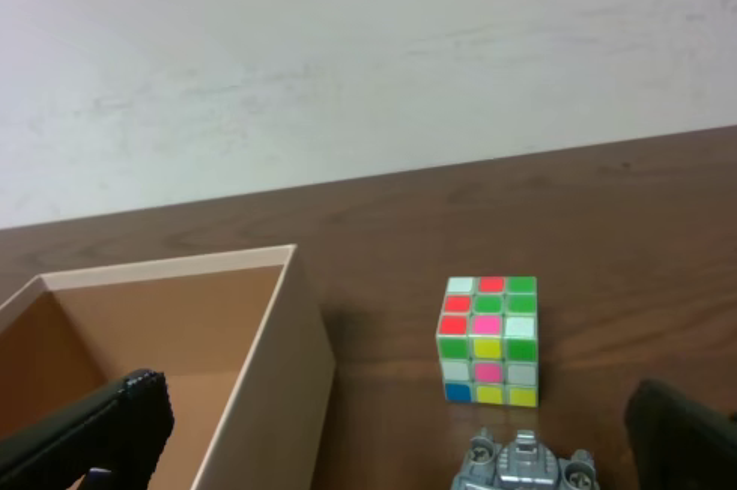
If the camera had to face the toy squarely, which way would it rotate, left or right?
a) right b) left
a
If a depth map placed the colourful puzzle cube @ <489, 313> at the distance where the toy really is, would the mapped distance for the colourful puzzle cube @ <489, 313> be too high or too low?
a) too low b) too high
a
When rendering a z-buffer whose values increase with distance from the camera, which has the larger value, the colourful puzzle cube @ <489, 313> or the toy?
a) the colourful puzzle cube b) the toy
a
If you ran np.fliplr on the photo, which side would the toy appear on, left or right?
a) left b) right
a
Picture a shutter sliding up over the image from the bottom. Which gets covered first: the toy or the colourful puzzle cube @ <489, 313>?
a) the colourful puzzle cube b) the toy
b
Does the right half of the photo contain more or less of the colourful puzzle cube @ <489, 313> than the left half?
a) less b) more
b
